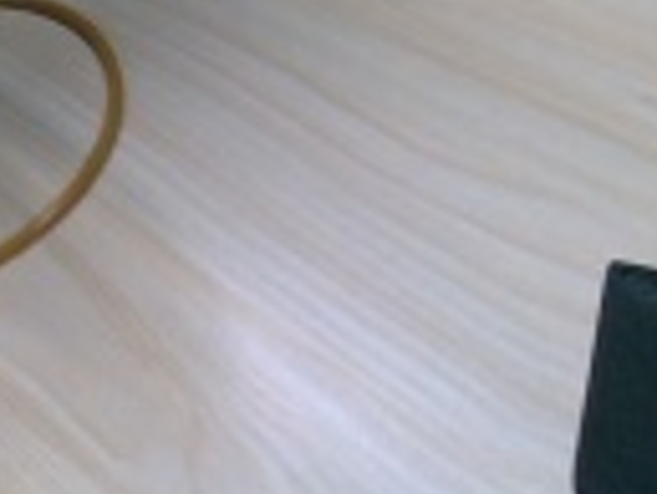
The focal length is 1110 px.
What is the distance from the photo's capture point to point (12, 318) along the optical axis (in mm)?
334

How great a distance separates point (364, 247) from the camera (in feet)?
1.113

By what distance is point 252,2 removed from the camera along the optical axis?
0.419 metres

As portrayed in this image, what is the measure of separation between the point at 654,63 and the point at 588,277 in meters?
0.088

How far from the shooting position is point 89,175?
1.203 feet

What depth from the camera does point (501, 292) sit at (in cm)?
32.4

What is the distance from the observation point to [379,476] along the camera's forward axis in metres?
0.291

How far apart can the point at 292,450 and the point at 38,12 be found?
0.225 meters

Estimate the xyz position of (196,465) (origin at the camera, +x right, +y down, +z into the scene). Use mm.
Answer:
(-36, 59, 297)

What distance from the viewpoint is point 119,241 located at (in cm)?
35.0

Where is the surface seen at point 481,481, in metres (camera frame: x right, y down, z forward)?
(0.037, 0.059, 0.288)

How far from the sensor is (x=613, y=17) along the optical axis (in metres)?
0.390

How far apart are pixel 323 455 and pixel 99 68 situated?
183mm

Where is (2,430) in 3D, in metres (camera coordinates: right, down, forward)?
(-0.094, 0.053, 0.309)

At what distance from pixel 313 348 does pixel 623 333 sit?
0.221 meters

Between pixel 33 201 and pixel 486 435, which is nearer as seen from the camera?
pixel 486 435

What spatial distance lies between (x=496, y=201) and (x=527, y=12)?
8.6 cm

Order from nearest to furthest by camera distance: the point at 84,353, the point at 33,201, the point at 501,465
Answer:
the point at 501,465
the point at 84,353
the point at 33,201

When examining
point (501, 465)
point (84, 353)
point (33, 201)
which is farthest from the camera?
point (33, 201)

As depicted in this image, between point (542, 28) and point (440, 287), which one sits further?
point (542, 28)

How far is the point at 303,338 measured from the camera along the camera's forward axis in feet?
1.050

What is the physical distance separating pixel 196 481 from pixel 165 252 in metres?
0.081

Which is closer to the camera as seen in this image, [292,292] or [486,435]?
[486,435]
